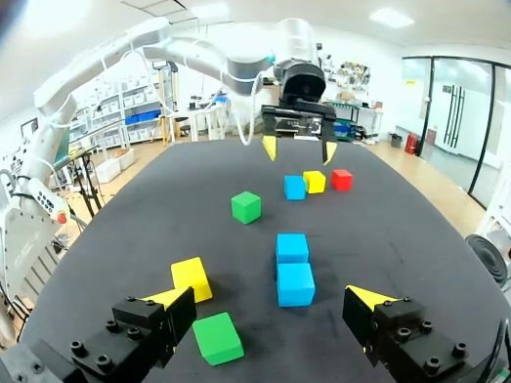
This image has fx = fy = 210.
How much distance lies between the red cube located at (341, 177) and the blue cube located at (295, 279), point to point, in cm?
24.8 cm
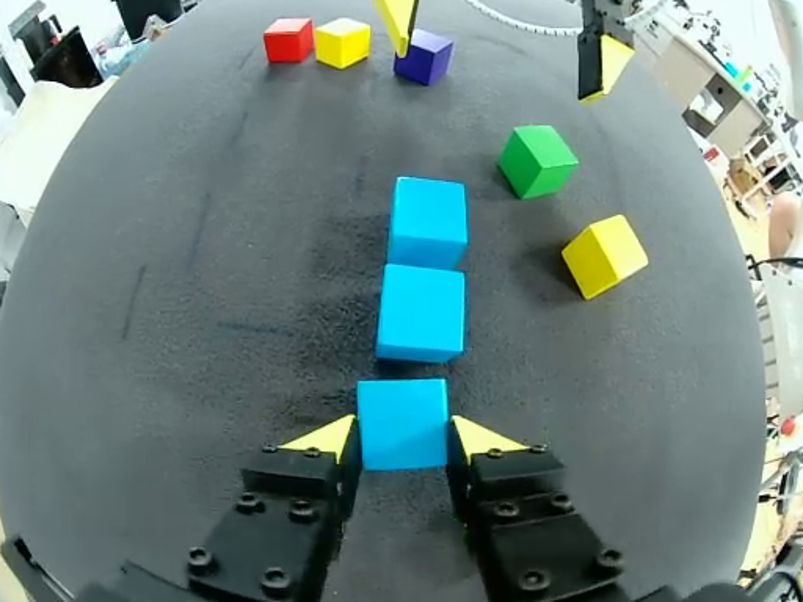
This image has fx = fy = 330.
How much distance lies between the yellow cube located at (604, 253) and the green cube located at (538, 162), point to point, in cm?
5.6 cm
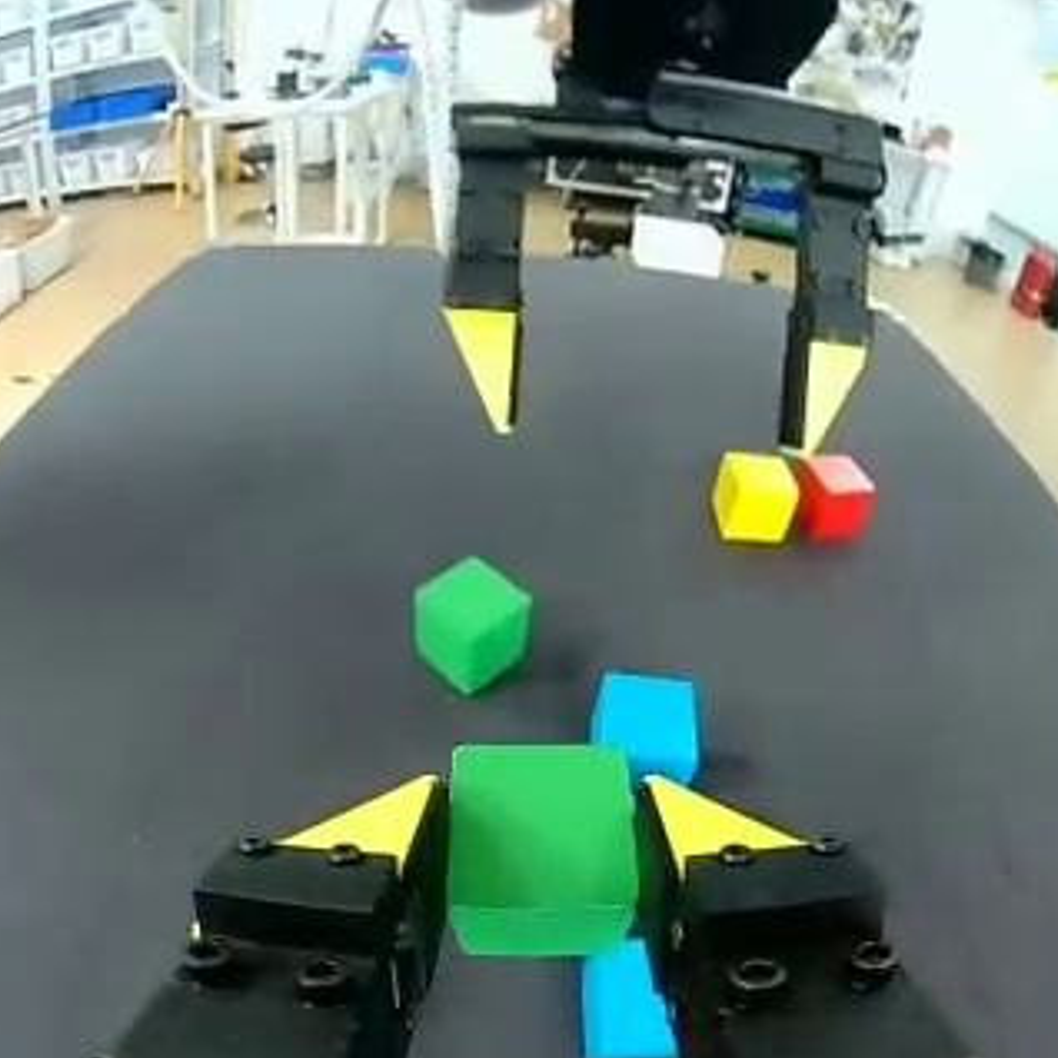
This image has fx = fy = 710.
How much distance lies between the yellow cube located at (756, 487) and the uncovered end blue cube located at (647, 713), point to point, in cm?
14.1 cm
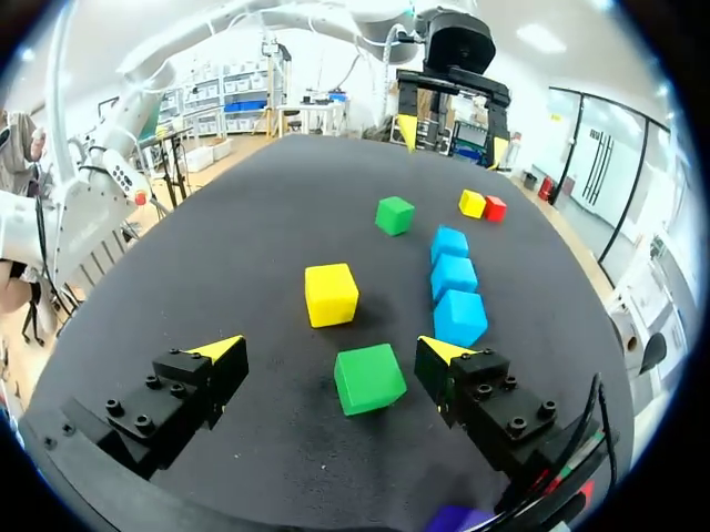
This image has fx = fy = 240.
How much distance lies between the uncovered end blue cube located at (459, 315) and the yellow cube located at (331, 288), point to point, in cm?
8.7 cm
